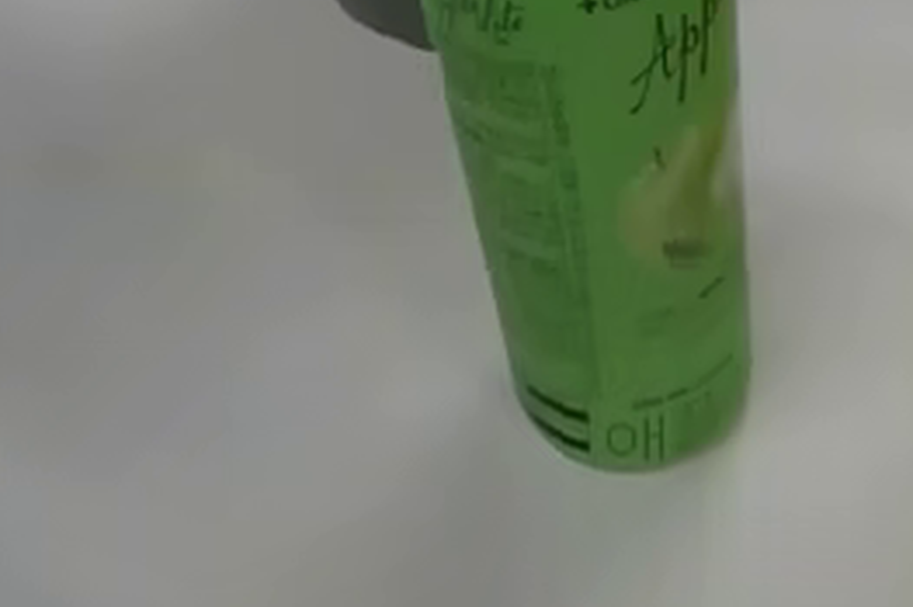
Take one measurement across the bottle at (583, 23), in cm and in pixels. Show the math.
Real size ≈ 6.0 cm
Edges: (427, 32), (735, 16)
Apparent size = √((735 − 427)² + (32 − 16)²) = 308 px
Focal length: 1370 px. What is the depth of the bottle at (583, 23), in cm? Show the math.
Depth = focal length × real size ÷ apparent size = 1370 × 6.0 ÷ 308 = 26.7 cm
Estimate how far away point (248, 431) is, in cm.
37.5
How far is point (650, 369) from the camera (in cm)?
31.8
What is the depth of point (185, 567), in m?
0.346
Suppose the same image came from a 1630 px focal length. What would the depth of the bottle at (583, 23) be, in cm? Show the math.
Depth = focal length × real size ÷ apparent size = 1630 × 6.0 ÷ 308 = 31.8 cm
